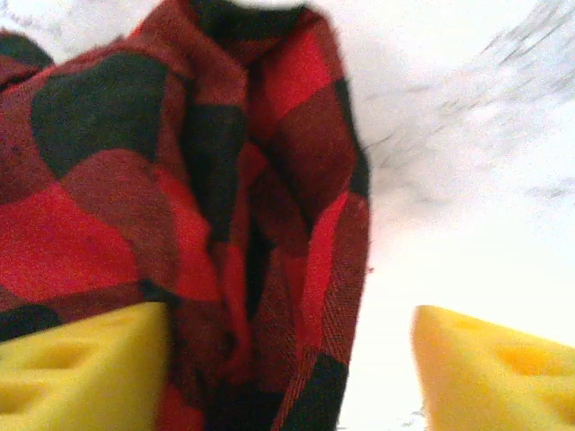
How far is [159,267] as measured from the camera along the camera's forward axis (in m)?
0.082

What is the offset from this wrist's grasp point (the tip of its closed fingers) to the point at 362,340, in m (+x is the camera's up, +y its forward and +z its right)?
(-0.028, 0.063, 0.033)

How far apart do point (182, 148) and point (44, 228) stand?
0.041 meters

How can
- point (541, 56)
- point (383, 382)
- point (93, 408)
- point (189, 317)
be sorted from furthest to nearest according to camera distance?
point (383, 382)
point (541, 56)
point (189, 317)
point (93, 408)

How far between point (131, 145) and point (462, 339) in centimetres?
8.7

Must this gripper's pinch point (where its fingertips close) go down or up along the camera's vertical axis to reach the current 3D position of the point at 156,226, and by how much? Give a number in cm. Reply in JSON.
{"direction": "up", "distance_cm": 2.7}

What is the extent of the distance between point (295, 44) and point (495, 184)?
0.095 m

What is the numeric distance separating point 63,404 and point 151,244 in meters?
0.036

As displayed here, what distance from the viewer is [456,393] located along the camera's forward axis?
72 mm

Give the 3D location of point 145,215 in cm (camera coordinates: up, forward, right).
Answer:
(0.0, 8.3, -3.4)

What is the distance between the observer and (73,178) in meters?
0.089

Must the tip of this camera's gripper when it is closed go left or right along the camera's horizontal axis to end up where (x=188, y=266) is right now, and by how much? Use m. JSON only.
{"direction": "left", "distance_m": 0.024}

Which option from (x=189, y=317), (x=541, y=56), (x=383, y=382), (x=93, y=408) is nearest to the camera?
(x=93, y=408)

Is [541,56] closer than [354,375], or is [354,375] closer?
[541,56]

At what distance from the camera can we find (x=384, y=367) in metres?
0.158

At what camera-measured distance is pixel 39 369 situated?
0.209 feet

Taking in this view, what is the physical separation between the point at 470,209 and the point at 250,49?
0.344 feet

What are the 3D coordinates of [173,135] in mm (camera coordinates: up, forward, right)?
(21, 94, -30)

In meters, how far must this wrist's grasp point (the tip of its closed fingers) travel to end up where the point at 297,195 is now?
0.039

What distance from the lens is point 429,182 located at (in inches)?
5.70

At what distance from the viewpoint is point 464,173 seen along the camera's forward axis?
141 millimetres

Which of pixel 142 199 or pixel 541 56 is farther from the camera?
pixel 541 56

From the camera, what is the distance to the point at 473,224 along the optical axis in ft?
0.469

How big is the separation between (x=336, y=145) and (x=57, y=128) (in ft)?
0.250

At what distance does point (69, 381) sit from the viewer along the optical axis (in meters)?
0.058

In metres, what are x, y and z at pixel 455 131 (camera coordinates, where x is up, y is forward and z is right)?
(0.033, 0.140, 0.068)
